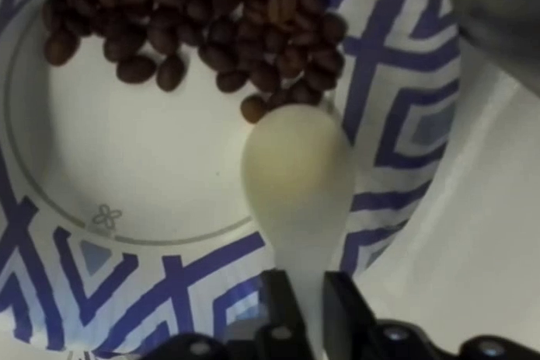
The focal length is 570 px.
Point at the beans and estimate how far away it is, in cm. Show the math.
Pixel: (255, 45)
Edges: (43, 46), (338, 46)
Apparent size = 338 - 43 = 295 px
Physical size ~ 7.8 cm
Distance = focal length * physical size / apparent size = 570 * 7.8 / 295 = 15.1 cm
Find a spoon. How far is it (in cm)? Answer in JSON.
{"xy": [299, 193], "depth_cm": 17.1}
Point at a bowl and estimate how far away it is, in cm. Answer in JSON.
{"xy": [134, 150], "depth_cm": 17.8}
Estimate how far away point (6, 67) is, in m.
0.142
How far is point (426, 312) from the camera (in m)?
0.273
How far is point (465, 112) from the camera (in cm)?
20.0
